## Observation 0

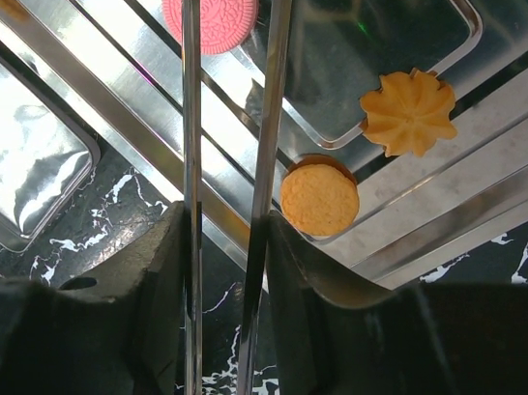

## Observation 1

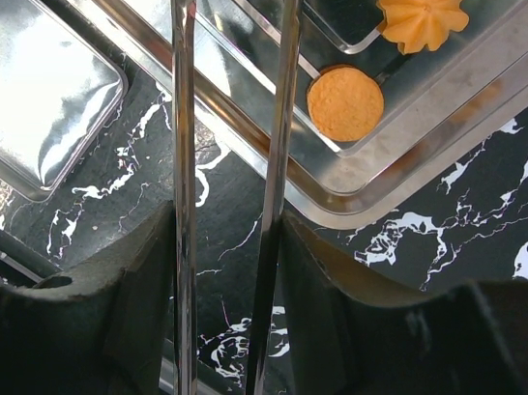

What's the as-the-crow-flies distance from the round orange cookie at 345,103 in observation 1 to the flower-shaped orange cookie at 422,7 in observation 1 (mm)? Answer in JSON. {"answer_mm": 61}
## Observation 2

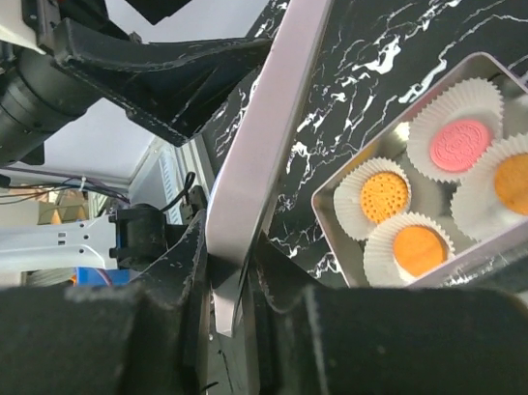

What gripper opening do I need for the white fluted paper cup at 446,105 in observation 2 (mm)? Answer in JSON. {"answer_mm": 55}
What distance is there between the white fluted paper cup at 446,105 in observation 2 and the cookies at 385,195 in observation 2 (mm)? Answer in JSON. {"answer_mm": 93}
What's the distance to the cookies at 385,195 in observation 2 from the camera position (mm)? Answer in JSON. {"answer_mm": 345}
